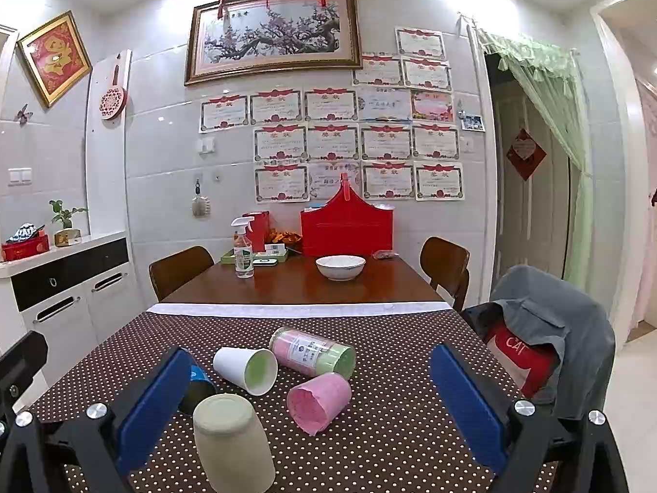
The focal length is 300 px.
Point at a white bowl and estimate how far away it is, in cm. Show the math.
Pixel: (337, 268)
Endpoints: (318, 268), (362, 268)
Span in the image = 362 - 318 = 44 px
Physical span ≈ 14.8 cm
Depth = focal length × physical span / span in the image = 300 × 14.8 / 44 = 100.9 cm
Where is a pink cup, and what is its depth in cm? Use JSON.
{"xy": [318, 395], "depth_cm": 34.4}
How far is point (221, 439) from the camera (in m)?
0.223
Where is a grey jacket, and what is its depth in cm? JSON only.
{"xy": [542, 309], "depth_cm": 60.8}
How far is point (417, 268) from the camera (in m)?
1.554
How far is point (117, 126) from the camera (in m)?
1.422
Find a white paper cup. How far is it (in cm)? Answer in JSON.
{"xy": [259, 369], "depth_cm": 45.4}
